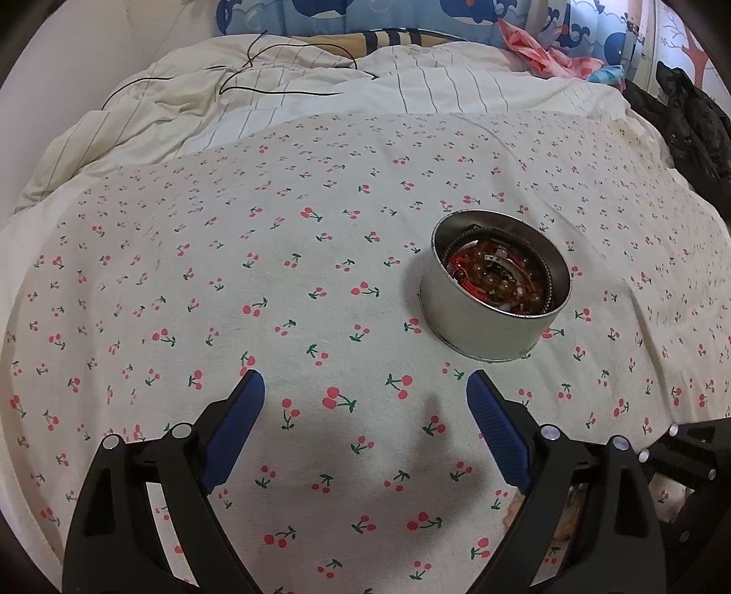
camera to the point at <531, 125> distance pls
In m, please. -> 0.335 m
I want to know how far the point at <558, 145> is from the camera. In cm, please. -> 30.7 cm
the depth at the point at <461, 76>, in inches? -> 16.3 in
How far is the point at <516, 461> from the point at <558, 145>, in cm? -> 45.0 cm
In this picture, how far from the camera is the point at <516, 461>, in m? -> 0.065 m
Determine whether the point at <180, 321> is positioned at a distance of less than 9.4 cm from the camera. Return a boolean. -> False
